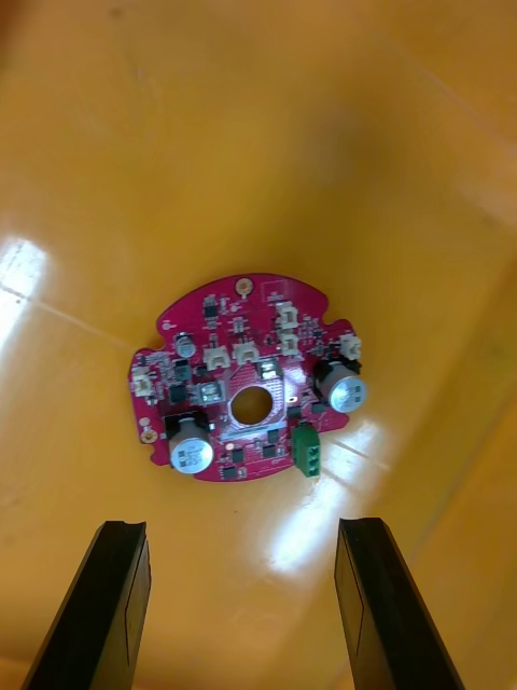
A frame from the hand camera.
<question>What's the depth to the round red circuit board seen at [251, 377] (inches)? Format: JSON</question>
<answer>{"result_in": 7}</answer>
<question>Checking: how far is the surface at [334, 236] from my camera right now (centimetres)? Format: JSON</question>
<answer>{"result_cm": 17}</answer>
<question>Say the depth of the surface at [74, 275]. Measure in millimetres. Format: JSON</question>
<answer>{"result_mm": 155}</answer>
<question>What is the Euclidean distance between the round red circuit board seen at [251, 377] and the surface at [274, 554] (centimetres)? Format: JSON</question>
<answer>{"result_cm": 9}</answer>
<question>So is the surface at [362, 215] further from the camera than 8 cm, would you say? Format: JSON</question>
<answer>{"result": true}</answer>
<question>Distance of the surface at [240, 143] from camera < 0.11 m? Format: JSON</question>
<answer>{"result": false}</answer>
